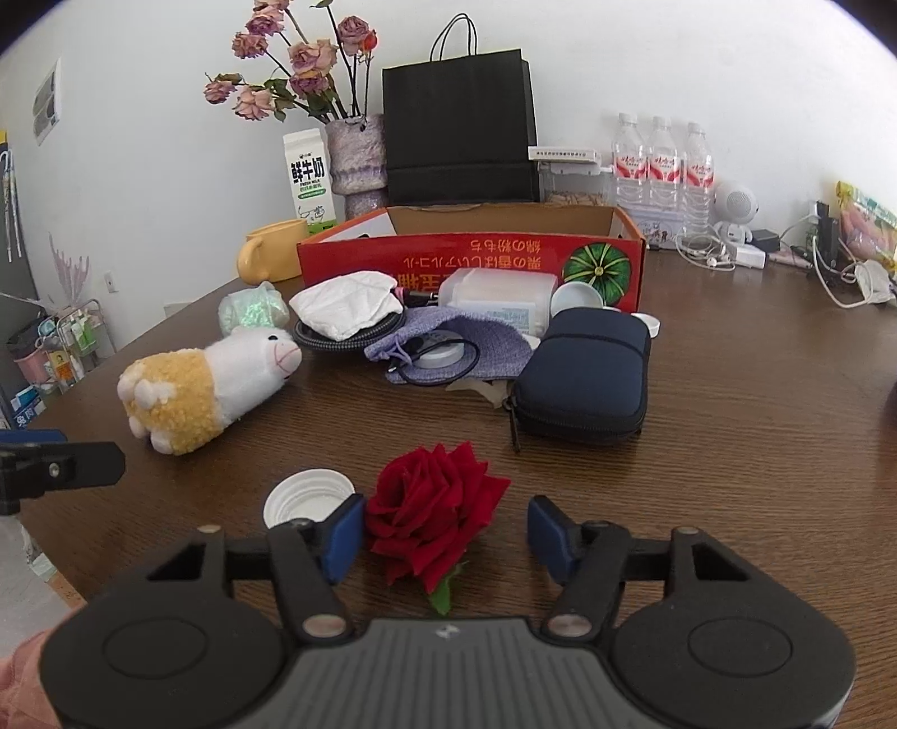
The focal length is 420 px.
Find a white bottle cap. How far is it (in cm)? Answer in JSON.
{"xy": [313, 494], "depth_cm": 17.6}
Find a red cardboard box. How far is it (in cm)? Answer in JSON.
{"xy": [596, 247], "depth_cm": 30.8}
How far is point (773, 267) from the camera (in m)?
0.509
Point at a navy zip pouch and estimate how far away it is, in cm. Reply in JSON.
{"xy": [581, 388], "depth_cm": 20.3}
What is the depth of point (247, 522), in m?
0.180
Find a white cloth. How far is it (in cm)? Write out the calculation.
Position in the image: (337, 307)
Opposite edges: (304, 323), (396, 283)
Span in pixels = sqrt((396 - 304)^2 + (323 - 283)^2) = 100 px
Real span: about 7.7 cm
Depth = focal length * real span / span in pixels = 420 * 7.7 / 100 = 32.3 cm
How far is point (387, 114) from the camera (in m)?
0.591
